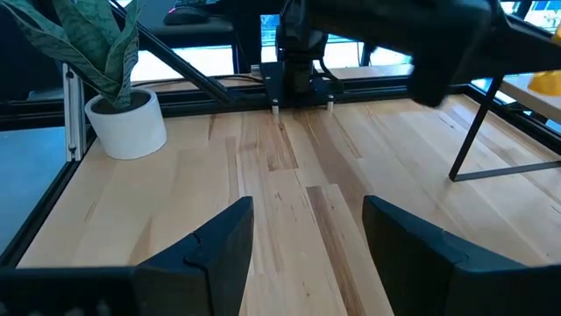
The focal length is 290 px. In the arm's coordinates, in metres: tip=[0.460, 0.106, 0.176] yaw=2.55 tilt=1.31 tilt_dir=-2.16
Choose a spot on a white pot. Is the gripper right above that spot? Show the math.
White pot: pixel (131, 132)
Where the gripper would land: below the picture
Offset right in the picture: about -0.234 m
Offset up in the picture: about 0.275 m
Picture right, in the arm's axes = (cos(yaw), sin(yaw)) = (cos(2.55), sin(2.55)) = (-0.830, 0.558)
Picture up, in the arm's axes = (-sin(yaw), cos(yaw)) = (-0.558, -0.830)
Move = offset right * picture right + offset up * picture up = -0.234 * (-0.830, 0.558) + 0.275 * (-0.558, -0.830) = (0.041, -0.359) m
New position = tip + move = (0.460, 0.106) + (0.041, -0.359) = (0.501, -0.253) m
Length of the move = sqrt(0.041^2 + (-0.359)^2) = 0.361 m
Lined up (within 0.02 m)? 0.361 >= 0.02, so no
